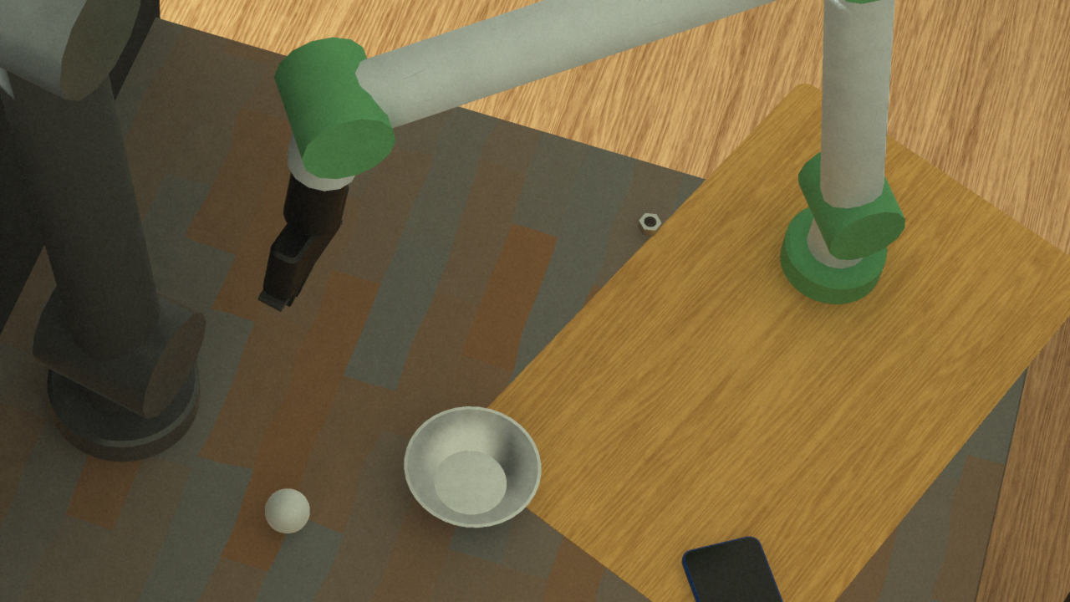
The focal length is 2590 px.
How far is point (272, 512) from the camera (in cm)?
228.2
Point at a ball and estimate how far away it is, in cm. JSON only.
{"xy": [287, 511], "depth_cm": 227.8}
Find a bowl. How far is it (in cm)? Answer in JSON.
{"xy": [472, 466], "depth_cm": 235.6}
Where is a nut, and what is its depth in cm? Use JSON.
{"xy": [649, 219], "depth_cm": 251.9}
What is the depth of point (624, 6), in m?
2.028
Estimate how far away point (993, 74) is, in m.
3.610
